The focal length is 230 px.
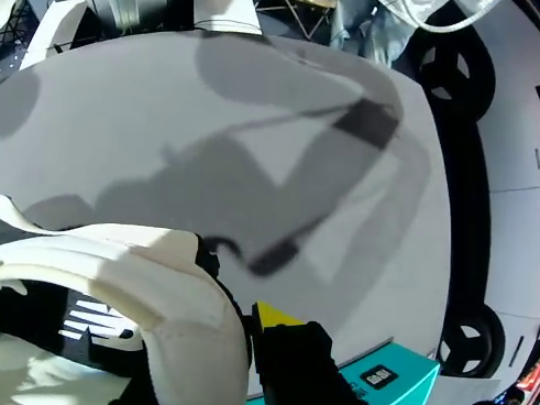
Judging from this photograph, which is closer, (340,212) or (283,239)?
(283,239)

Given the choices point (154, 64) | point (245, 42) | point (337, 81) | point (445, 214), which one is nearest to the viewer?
point (154, 64)

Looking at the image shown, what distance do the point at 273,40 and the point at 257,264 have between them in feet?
1.26

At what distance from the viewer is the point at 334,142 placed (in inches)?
14.46

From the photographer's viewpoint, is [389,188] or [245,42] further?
[389,188]

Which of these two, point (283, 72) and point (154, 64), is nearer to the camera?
point (154, 64)

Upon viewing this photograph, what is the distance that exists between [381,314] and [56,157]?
60.6cm

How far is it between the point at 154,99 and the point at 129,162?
97mm

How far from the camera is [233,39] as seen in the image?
0.33 meters

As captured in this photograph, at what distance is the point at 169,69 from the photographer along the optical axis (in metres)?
0.28

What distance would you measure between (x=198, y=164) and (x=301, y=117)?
17.8 centimetres

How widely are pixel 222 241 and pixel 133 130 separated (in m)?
0.19

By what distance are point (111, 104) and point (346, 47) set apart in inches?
48.90

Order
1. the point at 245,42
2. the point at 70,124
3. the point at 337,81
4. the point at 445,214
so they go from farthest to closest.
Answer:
the point at 445,214, the point at 337,81, the point at 245,42, the point at 70,124

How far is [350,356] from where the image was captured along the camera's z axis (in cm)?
34.7

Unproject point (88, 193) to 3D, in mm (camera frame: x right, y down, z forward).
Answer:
(-231, -16, 233)

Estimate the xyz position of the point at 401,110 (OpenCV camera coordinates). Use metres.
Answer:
(0.314, -0.218, 0.455)

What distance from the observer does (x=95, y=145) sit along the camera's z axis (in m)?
0.24

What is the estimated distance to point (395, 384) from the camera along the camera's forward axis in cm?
25.0

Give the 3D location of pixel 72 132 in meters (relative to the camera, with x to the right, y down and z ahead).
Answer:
(-0.272, -0.106, 0.227)

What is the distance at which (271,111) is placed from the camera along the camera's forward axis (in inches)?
13.08

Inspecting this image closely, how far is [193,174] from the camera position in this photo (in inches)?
11.22

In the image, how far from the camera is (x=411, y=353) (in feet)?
1.05
